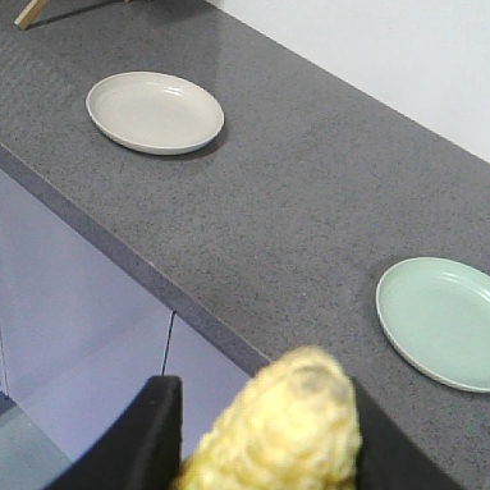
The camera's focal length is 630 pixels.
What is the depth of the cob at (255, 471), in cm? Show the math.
True size ≈ 2.3 cm
Edges: (182, 463), (353, 482)
Size in pixels = sqrt((353 - 182)^2 + (482 - 463)^2) = 172 px
Depth = focal length * true size / size in pixels = 630 * 2.3 / 172 = 8.4 cm
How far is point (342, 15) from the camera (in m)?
1.096
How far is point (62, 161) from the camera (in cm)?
82.7
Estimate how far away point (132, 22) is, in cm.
113.3
